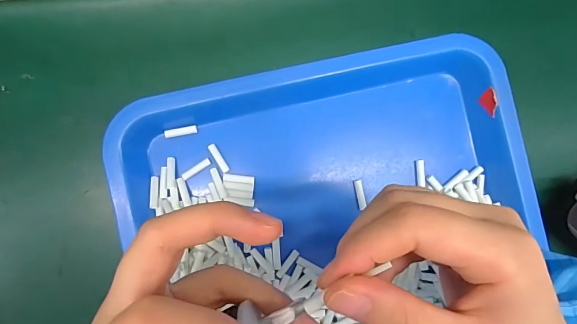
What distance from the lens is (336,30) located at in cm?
28.5

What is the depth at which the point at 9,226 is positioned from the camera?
25.7cm

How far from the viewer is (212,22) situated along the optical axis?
0.872 feet

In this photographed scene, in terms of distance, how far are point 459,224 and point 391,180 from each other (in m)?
0.15

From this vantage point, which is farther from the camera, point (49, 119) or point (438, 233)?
point (49, 119)

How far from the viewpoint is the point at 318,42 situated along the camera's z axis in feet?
0.94

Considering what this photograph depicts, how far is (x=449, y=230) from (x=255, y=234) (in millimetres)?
67

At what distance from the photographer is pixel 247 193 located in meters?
0.26

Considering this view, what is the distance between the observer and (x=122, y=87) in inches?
10.35

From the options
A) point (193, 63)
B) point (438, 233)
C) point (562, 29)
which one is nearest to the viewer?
point (438, 233)

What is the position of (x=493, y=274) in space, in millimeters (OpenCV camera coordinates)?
(70, 38, 123)

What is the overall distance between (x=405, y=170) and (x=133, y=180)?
0.20 m

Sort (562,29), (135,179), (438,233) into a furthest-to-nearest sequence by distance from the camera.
(562,29)
(135,179)
(438,233)

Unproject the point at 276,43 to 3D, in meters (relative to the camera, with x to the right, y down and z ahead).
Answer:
(-0.010, -0.093, 0.282)

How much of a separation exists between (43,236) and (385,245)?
0.26 m

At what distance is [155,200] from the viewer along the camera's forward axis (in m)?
0.25

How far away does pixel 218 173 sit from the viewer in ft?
0.85

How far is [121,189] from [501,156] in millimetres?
266

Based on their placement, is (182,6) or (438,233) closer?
(438,233)

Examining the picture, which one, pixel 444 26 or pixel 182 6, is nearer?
pixel 182 6

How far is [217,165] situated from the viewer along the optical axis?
0.26 meters

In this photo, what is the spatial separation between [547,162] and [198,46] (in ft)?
0.96

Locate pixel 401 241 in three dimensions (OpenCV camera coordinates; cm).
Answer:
(3.9, 2.7, 12.4)
